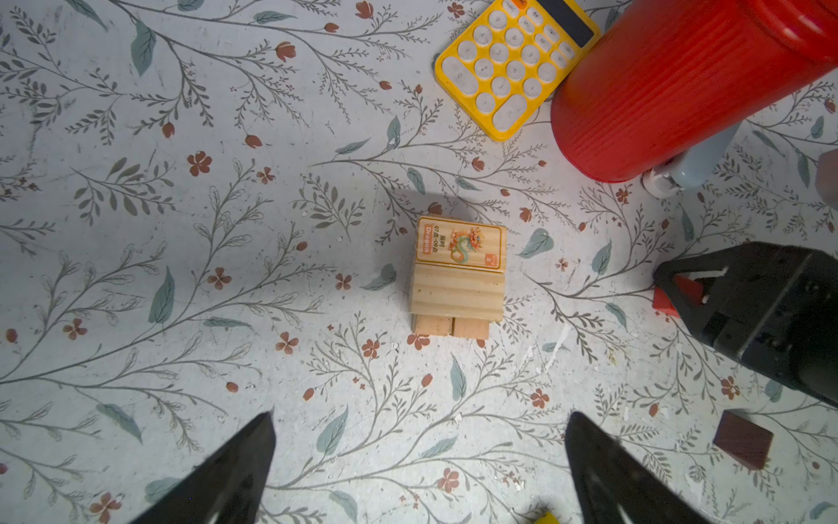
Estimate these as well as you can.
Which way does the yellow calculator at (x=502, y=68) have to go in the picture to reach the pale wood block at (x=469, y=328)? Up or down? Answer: down
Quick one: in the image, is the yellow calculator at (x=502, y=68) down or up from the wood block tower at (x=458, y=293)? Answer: up
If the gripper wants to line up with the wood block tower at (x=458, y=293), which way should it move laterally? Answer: right
